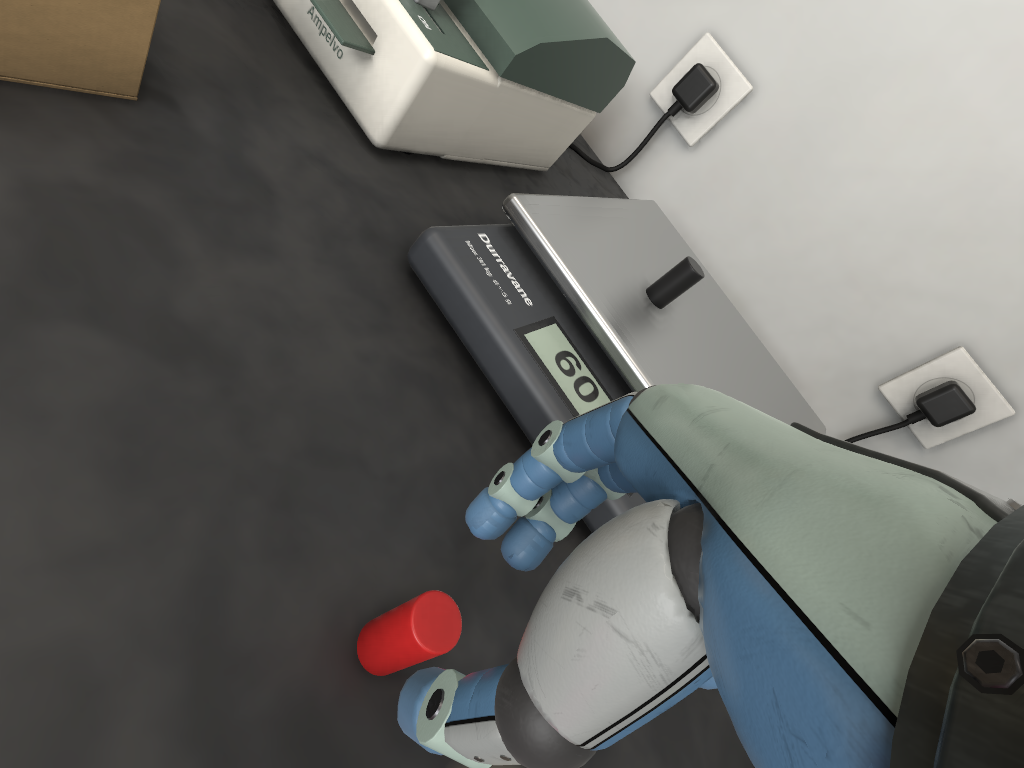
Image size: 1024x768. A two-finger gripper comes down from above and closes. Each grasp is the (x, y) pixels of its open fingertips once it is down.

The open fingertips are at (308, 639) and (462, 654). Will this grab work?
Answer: Yes

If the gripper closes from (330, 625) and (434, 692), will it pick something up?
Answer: Yes

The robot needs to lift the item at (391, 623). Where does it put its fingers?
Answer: [[374, 581], [411, 705]]

